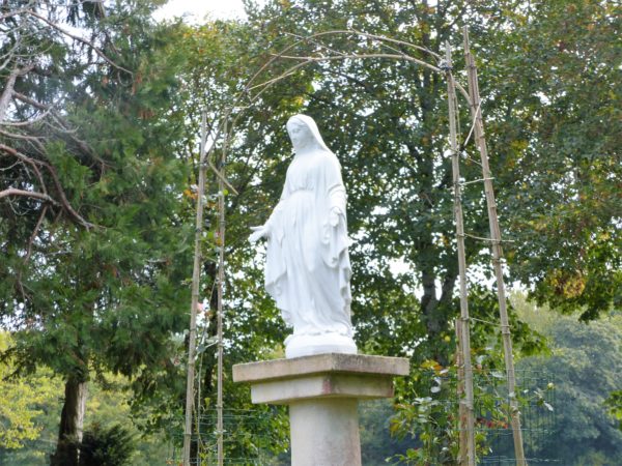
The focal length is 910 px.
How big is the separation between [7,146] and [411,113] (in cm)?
649

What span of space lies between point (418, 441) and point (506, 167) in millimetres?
21743

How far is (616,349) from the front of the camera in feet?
118

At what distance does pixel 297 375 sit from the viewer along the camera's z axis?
5.32 meters

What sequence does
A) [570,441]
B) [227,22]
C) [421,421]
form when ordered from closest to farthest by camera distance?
1. [421,421]
2. [227,22]
3. [570,441]

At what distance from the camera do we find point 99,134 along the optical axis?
12.1 m

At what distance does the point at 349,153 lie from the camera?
14891 mm

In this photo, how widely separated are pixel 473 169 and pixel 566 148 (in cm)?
197

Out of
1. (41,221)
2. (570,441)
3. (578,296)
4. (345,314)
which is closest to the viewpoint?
(345,314)

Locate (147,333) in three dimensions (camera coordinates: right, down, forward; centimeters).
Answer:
(-222, 137, 1233)

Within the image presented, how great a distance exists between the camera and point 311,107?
15.1m

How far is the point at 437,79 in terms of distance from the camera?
14867 millimetres

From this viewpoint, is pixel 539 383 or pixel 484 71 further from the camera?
pixel 539 383

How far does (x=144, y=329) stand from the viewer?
1188 cm

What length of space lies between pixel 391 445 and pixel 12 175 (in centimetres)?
2453

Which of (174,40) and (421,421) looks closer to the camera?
(421,421)

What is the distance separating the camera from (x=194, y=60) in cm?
1593

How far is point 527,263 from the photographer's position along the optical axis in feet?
39.9

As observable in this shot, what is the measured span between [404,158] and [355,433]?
978 cm

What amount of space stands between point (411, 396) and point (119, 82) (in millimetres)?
6604

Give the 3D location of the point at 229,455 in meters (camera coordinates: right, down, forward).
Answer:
(-1.30, 3.55, 14.49)

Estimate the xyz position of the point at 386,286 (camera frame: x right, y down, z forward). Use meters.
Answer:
(1.25, 0.89, 15.16)
